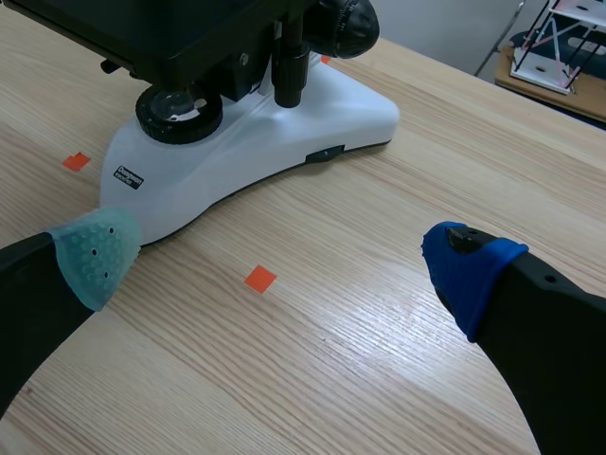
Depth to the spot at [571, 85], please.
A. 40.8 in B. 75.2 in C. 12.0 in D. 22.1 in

A

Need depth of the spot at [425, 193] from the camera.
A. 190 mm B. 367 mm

B

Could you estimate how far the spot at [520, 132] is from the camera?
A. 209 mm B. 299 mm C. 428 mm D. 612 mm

C

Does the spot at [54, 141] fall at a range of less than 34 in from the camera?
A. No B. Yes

B

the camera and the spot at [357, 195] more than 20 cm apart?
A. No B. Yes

B

